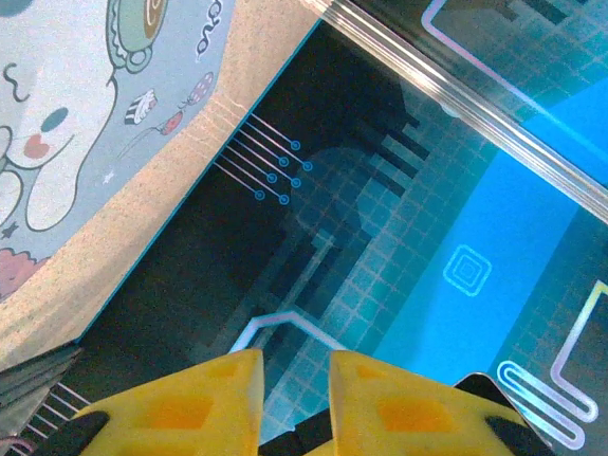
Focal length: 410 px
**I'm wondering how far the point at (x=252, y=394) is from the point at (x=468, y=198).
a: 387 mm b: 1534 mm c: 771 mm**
c

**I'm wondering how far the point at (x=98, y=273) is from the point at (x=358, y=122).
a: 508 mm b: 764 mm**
a

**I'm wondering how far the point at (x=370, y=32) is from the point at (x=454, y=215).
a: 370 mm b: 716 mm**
a

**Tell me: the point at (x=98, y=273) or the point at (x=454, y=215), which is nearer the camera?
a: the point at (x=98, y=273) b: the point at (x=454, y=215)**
a

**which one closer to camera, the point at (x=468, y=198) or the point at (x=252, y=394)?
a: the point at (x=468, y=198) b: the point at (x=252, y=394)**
b

